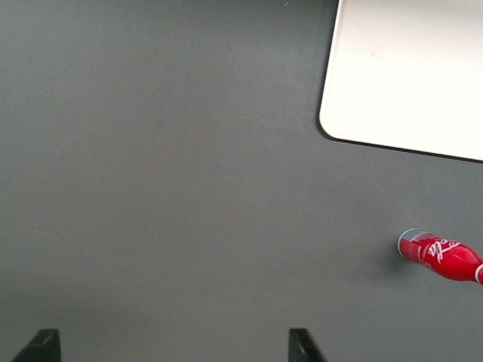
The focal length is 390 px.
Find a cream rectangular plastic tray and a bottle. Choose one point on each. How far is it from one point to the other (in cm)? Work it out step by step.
Cream rectangular plastic tray: at (419, 71), depth: about 58.5 cm
Bottle: at (448, 257), depth: about 50.7 cm
Difference across the image: about 27.3 cm
Depth difference = 58.5 - 50.7 = 7.8 cm
Total distance = sqrt(difference across the image^2 + depth difference^2) = sqrt(27.3^2 + 7.8^2) = 28.4 cm
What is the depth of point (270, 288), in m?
0.626
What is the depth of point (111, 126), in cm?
58.6
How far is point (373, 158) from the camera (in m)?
0.602
